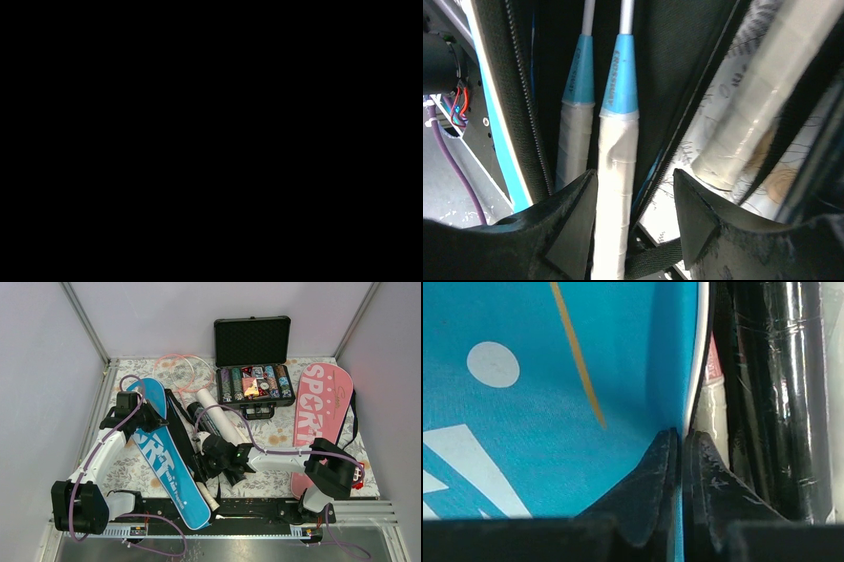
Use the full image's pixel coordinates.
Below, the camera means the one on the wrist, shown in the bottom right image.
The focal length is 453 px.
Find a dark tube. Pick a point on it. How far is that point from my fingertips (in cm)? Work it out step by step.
Where the fingertips would meet: at (686, 441), depth ≈ 14.9 cm
Dark tube: at (771, 337), depth ≈ 28.0 cm
Ahead = object depth − fingertip depth = 28.0 − 14.9 = 13.1 cm
Right of the fingertips ≈ 5.1 cm
Down from the fingertips ≈ -4.7 cm
Distance = √(ahead² + right² + down²) = √(13.1² + 5.1² + (-4.7)²) = 14.8 cm
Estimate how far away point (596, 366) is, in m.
0.176
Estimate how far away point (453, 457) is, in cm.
20.0
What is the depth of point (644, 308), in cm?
15.9
